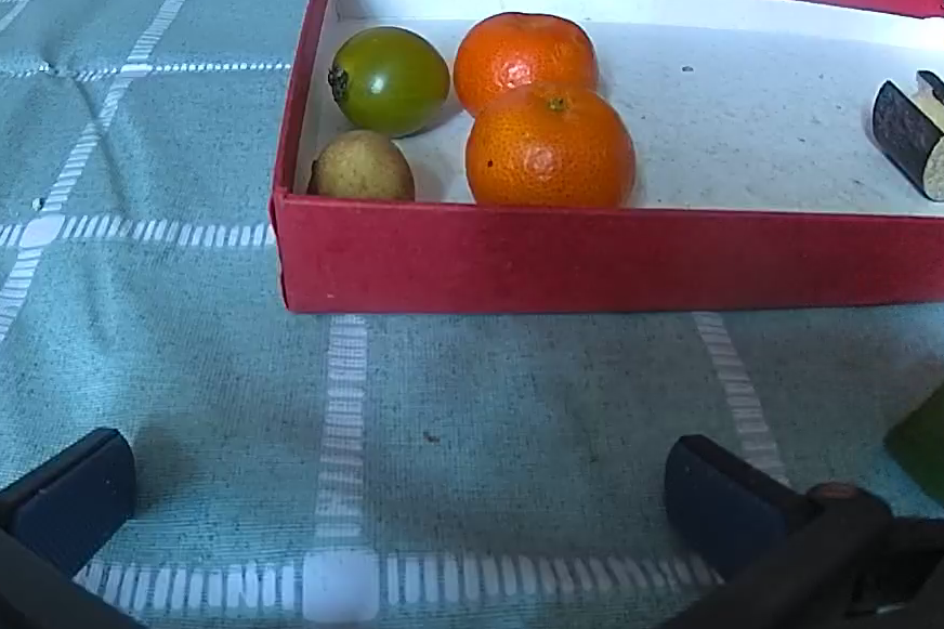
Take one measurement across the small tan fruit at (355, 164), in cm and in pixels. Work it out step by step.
Actual size ≈ 2.3 cm
Opposite edges: (315, 162), (409, 167)
Size in the image = √((409 - 315)² + (167 - 162)²) = 94 px
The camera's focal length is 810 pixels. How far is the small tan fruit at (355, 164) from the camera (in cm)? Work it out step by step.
Distance = focal length × actual size / size in the image = 810 × 2.3 / 94 = 19.8 cm
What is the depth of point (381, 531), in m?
0.142
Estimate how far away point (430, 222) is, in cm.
16.9
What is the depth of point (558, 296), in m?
0.185
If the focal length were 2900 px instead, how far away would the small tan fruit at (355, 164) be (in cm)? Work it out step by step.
Distance = focal length × actual size / size in the image = 2900 × 2.3 / 94 = 71.0 cm
